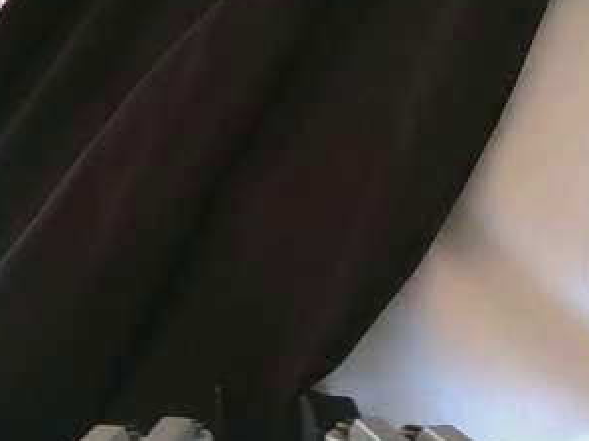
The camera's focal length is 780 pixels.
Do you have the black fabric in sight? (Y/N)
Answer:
Y
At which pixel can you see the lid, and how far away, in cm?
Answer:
I can't spot any lid.
